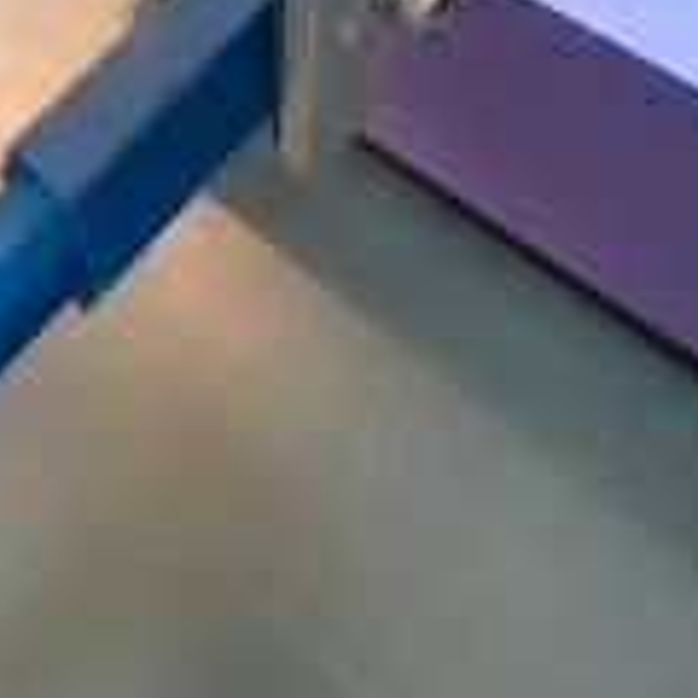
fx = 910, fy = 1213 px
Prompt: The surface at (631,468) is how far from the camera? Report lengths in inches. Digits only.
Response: 8

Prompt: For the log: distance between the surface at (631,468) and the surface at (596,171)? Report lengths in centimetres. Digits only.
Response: 5

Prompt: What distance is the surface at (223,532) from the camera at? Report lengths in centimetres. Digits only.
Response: 19

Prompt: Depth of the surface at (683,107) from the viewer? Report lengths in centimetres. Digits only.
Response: 19

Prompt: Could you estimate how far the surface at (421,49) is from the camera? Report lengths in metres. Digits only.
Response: 0.21

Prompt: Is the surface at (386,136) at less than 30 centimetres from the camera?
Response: Yes

